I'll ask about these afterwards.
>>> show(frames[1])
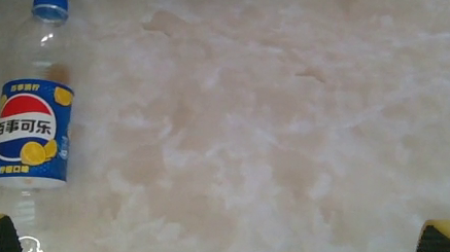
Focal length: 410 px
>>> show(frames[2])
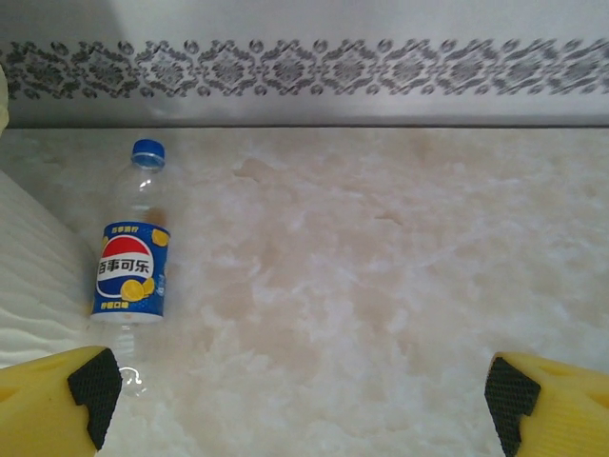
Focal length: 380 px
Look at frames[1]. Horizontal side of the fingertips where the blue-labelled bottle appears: left
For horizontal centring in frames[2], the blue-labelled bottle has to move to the right.
